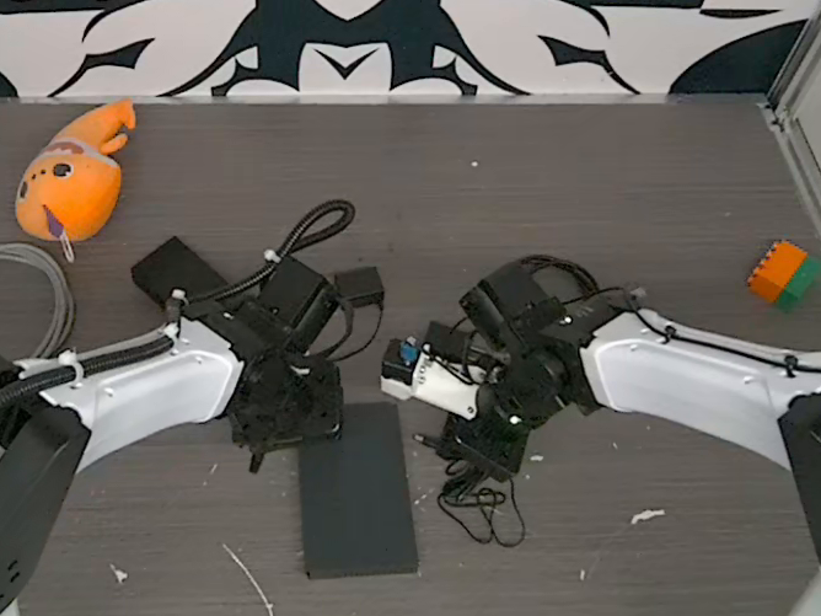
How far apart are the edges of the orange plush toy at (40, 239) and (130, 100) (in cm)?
24.9
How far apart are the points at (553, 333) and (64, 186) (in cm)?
57.9
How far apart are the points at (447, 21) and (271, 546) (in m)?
0.681
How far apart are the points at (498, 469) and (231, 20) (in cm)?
65.8
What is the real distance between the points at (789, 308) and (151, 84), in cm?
83.1
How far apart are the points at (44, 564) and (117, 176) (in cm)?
60.6
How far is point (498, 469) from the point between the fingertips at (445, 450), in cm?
10.9
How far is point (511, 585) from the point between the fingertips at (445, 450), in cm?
13.4
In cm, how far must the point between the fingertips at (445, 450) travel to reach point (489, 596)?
13.7
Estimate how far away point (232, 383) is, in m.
0.662
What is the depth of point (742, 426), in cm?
55.6
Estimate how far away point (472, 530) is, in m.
0.868
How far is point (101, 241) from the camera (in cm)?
106.7
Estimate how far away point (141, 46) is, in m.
1.226
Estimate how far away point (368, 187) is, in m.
1.231
